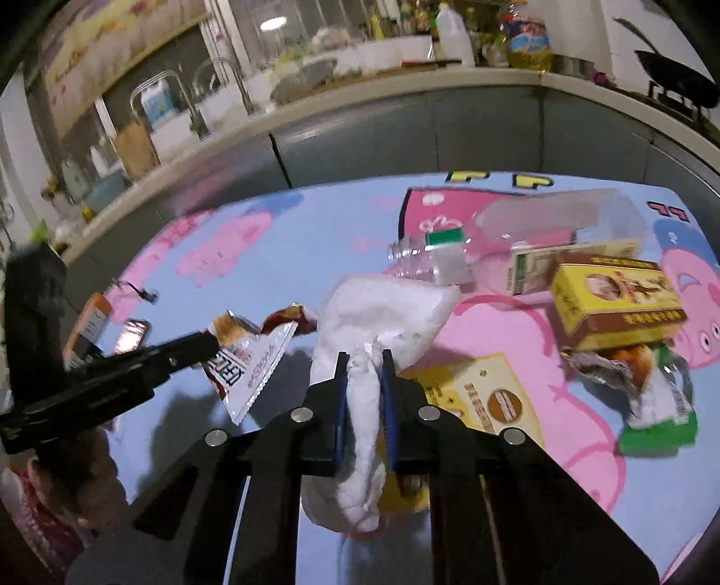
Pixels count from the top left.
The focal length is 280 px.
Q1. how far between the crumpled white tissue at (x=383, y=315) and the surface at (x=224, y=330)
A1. 122 mm

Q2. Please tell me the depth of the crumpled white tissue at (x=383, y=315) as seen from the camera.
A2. 130 mm

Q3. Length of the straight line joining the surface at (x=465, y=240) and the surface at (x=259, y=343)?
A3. 151 mm

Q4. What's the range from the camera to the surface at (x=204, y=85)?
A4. 763 mm

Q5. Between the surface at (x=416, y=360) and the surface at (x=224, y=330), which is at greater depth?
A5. The surface at (x=224, y=330)

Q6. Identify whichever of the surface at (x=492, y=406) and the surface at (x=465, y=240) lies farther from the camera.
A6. The surface at (x=465, y=240)

